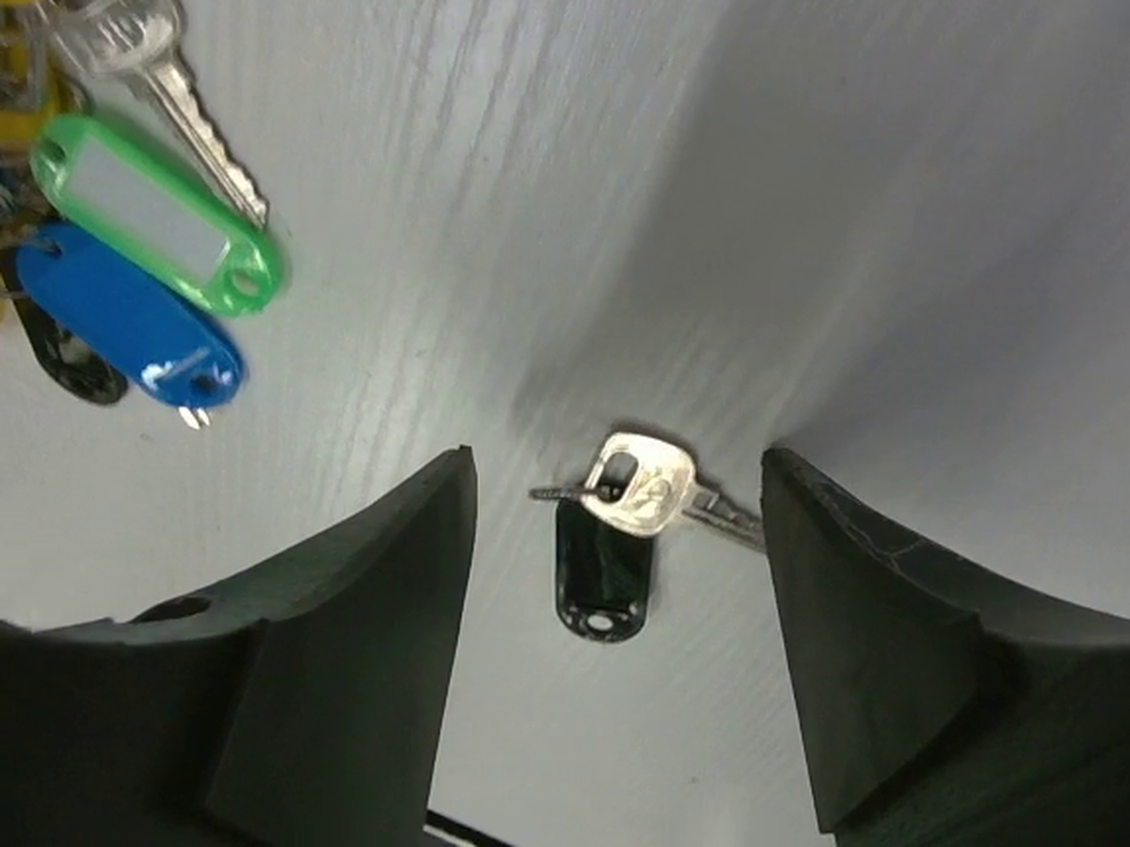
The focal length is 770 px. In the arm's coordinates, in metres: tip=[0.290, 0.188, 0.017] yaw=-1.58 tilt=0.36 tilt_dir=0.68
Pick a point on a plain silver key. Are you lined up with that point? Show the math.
Plain silver key: at (120, 32)
Where the gripper would land: (627, 442)
Error right in the image ≈ -0.088 m
Error up in the image ≈ 0.073 m
Image right, in the arm's axes = (cos(yaw), sin(yaw)) = (cos(-1.58), sin(-1.58)) = (-0.009, -1.000)
Image up, in the arm's axes = (-sin(yaw), cos(yaw)) = (1.000, -0.009)
Move = error right · image right + error up · image up = -0.088 · (-0.009, -1.000) + 0.073 · (1.000, -0.009) = (0.074, 0.087) m
Target = tip + move = (0.290, 0.188) + (0.074, 0.087) = (0.364, 0.275) m
Distance to move = √(0.074² + 0.087²) = 0.114 m
Lined up (within 0.02 m)? 0.114 ≥ 0.02, so no
